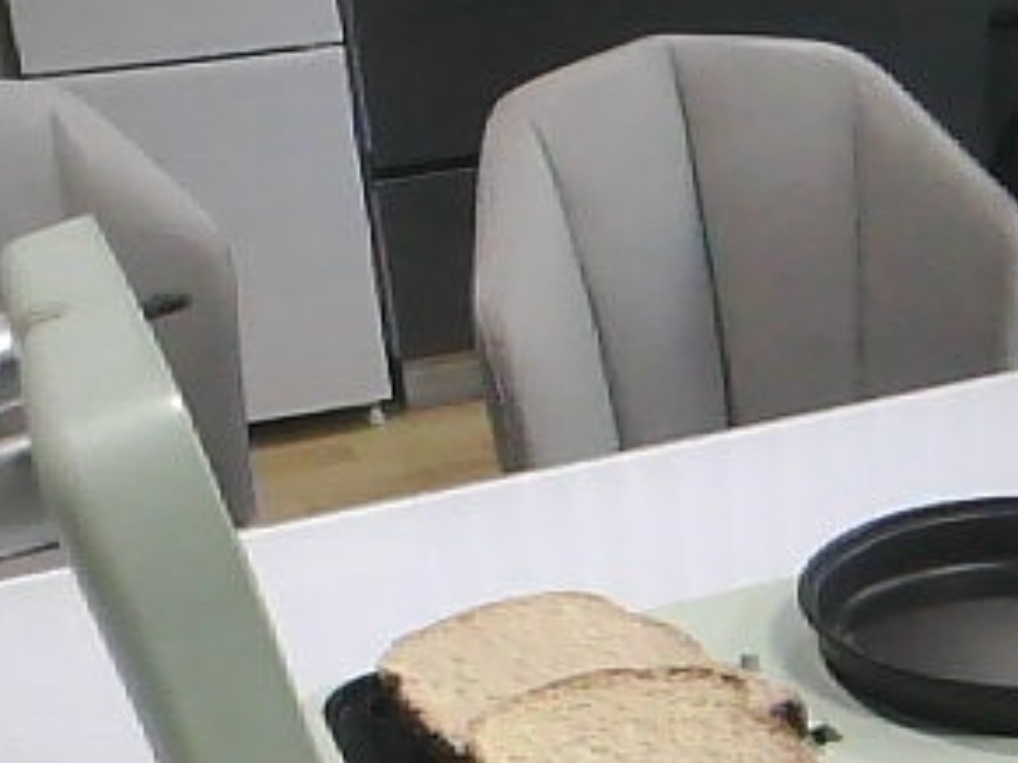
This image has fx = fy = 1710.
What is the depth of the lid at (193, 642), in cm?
33.6
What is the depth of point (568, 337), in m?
1.407
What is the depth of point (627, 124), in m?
1.456
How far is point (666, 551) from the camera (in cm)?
86.6
